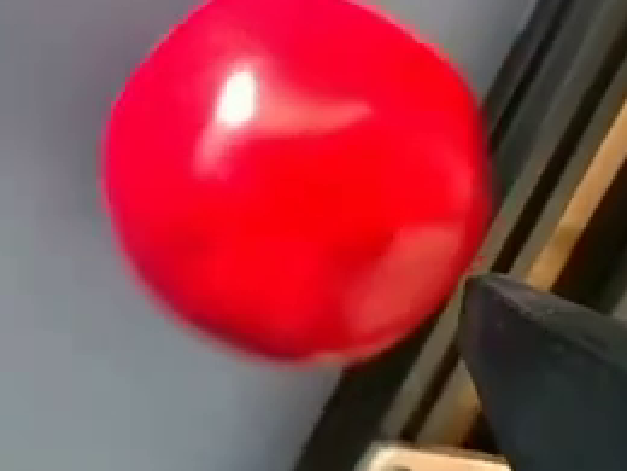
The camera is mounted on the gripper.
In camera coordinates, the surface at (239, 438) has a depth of 224 millimeters.
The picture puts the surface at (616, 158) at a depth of 224 millimeters.
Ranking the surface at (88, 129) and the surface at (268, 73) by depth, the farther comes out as the surface at (88, 129).
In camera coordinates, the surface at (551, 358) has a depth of 96 millimeters.
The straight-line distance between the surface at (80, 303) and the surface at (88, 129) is 44 millimeters.
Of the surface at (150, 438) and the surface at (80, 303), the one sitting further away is the surface at (150, 438).
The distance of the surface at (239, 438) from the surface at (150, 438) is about 27 millimeters.
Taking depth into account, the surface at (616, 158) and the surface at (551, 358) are 142 millimeters apart.
